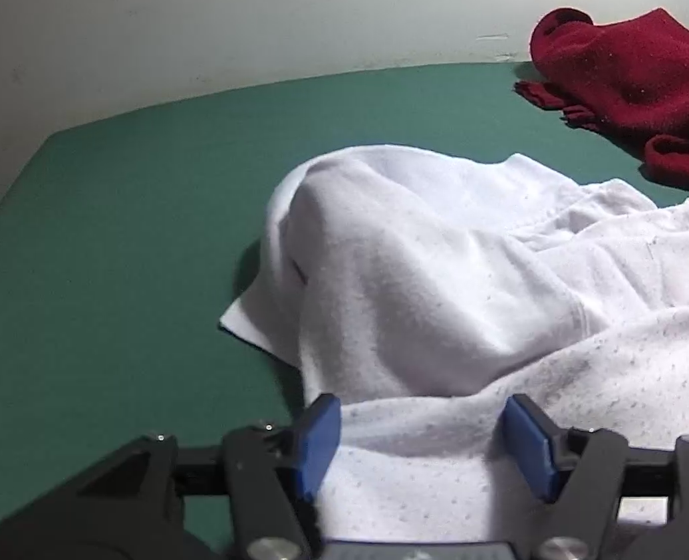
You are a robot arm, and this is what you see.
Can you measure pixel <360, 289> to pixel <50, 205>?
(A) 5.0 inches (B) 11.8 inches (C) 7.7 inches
B
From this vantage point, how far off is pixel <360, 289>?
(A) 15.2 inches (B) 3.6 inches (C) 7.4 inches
C
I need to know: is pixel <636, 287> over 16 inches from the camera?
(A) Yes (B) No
B
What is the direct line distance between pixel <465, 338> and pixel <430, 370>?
0.7 inches.
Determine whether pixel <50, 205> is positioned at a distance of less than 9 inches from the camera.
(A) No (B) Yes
A
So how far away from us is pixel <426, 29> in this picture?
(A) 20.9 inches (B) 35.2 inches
A
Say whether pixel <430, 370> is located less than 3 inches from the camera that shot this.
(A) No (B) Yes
A
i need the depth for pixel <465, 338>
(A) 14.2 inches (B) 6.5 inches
B
